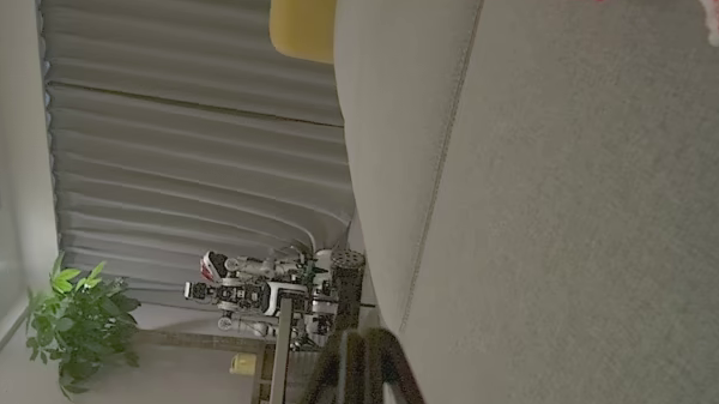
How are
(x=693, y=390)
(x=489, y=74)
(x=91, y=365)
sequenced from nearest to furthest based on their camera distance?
(x=693, y=390)
(x=489, y=74)
(x=91, y=365)

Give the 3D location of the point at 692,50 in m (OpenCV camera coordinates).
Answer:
(0.105, -0.047, 0.197)

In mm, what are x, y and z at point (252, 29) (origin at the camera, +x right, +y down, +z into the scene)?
(-648, -1024, 3772)

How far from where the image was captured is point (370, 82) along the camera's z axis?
1119 millimetres

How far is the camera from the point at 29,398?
130.83 inches

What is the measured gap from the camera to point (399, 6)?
37.27 inches

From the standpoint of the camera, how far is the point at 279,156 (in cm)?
408.0

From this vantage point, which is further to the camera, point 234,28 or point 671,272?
point 234,28

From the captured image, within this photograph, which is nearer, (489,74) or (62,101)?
(489,74)

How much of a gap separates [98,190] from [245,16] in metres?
1.529

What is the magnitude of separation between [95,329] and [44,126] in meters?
1.339

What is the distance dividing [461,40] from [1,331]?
4183mm

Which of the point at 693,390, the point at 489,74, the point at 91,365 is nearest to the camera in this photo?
the point at 693,390

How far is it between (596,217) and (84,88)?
4.088 m

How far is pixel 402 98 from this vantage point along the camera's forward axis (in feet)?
2.608

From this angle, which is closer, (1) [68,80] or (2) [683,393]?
(2) [683,393]

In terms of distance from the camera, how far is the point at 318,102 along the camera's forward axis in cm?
395.7

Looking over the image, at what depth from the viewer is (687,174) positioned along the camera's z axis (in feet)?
0.621

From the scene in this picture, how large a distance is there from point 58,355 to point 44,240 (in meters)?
1.008

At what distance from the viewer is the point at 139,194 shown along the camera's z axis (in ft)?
13.496

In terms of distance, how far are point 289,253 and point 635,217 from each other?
406.7 centimetres

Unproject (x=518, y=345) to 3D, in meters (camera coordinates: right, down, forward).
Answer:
(0.076, 0.068, 0.275)

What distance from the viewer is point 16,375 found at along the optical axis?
3490 millimetres
